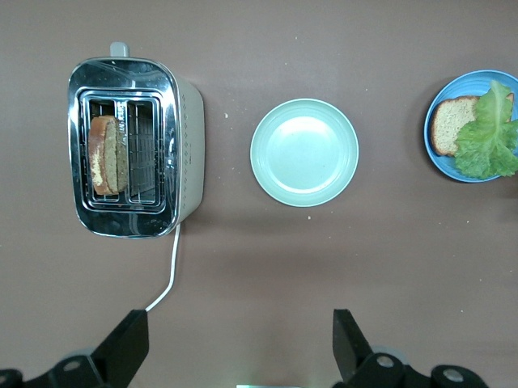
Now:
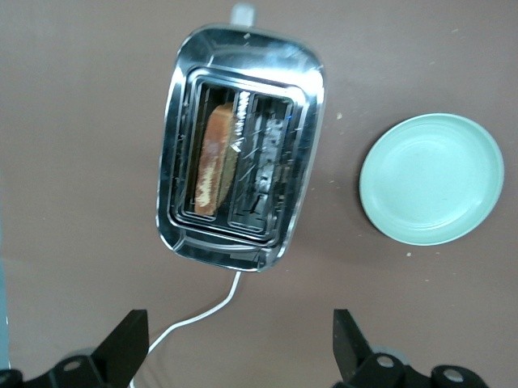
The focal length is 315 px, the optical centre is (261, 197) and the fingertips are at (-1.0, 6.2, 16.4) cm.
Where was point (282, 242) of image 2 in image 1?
[173, 209]
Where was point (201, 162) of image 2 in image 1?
[89, 152]
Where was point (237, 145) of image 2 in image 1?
[122, 140]
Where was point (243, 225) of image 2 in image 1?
[140, 201]
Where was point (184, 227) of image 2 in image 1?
[97, 210]
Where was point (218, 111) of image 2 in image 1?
[101, 116]
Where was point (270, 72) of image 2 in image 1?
[134, 84]
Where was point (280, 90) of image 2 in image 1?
[144, 96]
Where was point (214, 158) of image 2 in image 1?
[97, 147]
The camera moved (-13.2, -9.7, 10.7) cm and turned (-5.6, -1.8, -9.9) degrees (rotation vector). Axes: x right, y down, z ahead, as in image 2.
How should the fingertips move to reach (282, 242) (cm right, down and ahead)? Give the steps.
Same point in image 1: (173, 209)
Lens distortion: small
Corrected for the turn = (173, 209) rotated by (5.6, 1.8, 9.9) degrees = (185, 164)
Shift in x = 185 − 282 = -97 px
Pixels from centre = 185 − 261 = -76 px
Depth = (focal length × move right − pixels from centre × move ahead) / shift = (315 × (-13.2) − (-76) × 10.7) / (-97) = (-4158 − (-813.2)) / (-97) = -3344.8 / (-97) = 34.5 cm
Right of the camera = (x − centre x) × depth / focal length = (282 − 261) × 34.5 / 315 = 2.3 cm
Down from the camera = (y − centre y) × depth / focal length = (242 − 197) × 34.5 / 315 = 4.9 cm
From the fingertips = (right, down, depth) − fingertips = (2.3, 4.9, 34.5) − (-1.0, 6.2, 16.4) = (3.3, -1.3, 18.1) cm
Would the fingertips close on that exact spot? no
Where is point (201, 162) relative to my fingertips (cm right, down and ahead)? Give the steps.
Same point in image 1: (89, 152)
Lens distortion: small
Corrected for the turn = (89, 152) rotated by (5.6, 1.8, 9.9) degrees = (111, 93)
Shift in x = 111 − 201 = -90 px
Pixels from centre = 111 − 261 = -150 px
Depth = (focal length × move right − pixels from centre × move ahead) / shift = (315 × (-13.2) − (-150) × 10.7) / (-90) = (-4158 − (-1605)) / (-90) = -2553 / (-90) = 28.4 cm
Right of the camera = (x − centre x) × depth / focal length = (201 − 261) × 28.4 / 315 = -5.4 cm
Down from the camera = (y − centre y) × depth / focal length = (162 − 197) × 28.4 / 315 = -3.2 cm
From the fingertips = (right, down, depth) − fingertips = (-5.4, -3.2, 28.4) − (-1.0, 6.2, 16.4) = (-4.4, -9.4, 12.0) cm
Would the fingertips close on that exact spot? no
